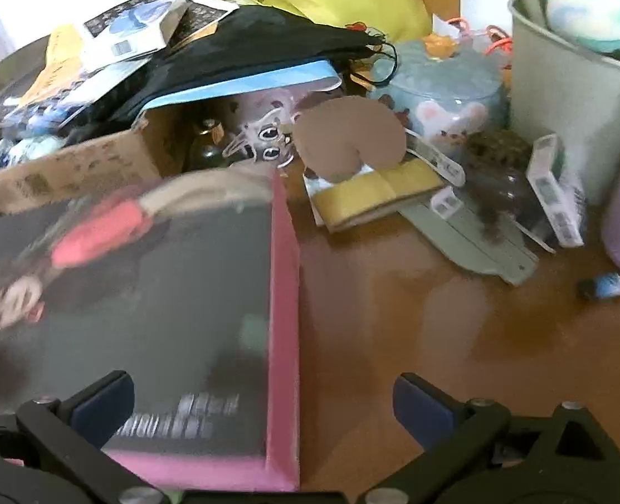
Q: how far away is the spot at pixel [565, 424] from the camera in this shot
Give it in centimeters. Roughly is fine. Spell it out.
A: Seven centimetres.
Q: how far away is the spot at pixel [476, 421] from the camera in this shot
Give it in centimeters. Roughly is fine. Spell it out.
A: Eight centimetres.
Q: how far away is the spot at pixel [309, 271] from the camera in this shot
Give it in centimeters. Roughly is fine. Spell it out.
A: Twenty-seven centimetres.
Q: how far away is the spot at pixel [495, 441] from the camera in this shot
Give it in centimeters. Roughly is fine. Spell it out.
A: Seven centimetres.
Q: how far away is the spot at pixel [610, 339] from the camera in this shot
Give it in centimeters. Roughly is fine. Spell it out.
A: Twenty-one centimetres.
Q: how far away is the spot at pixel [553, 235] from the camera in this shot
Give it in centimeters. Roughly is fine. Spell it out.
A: Twenty-six centimetres.
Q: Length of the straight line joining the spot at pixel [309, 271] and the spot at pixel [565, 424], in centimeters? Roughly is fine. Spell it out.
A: Twenty-one centimetres.
